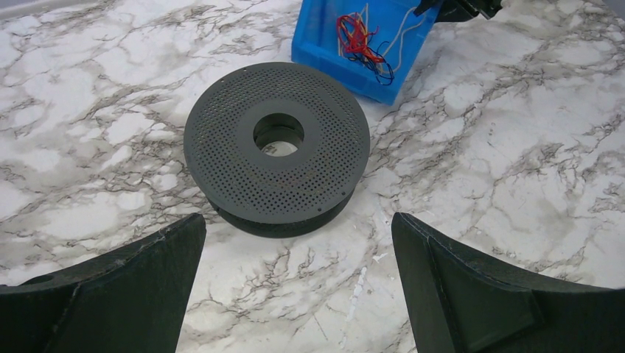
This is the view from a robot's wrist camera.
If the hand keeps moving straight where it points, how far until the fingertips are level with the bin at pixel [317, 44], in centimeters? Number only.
33.9
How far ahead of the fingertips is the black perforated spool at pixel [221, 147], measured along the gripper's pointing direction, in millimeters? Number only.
160
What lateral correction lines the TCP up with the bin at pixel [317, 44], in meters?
right by 0.012
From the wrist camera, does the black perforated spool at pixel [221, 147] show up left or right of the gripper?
left
